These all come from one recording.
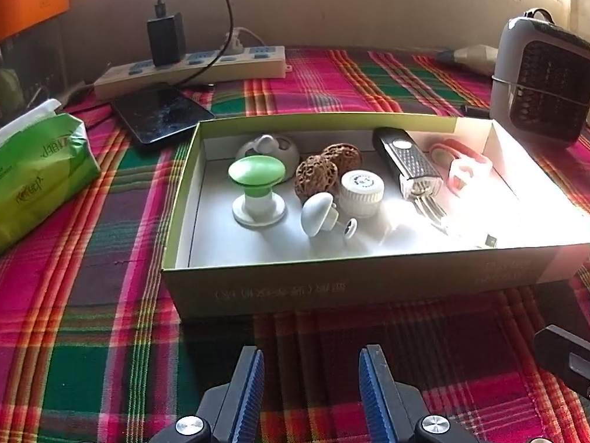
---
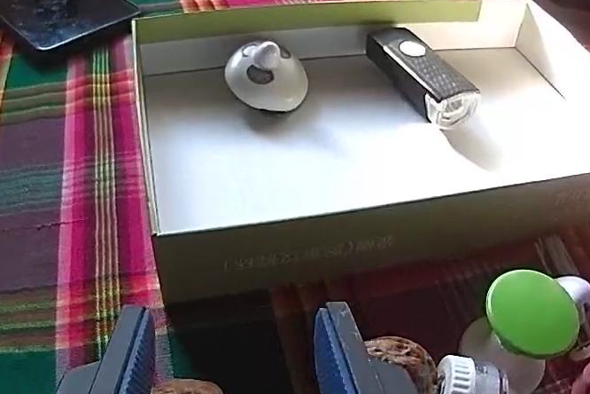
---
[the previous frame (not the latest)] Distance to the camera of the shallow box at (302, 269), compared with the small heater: closer.
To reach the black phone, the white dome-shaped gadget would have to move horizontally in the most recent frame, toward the left.
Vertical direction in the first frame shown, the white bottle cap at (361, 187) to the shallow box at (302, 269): down.
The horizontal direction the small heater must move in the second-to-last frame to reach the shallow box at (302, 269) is left.
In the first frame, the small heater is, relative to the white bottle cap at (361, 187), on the right.
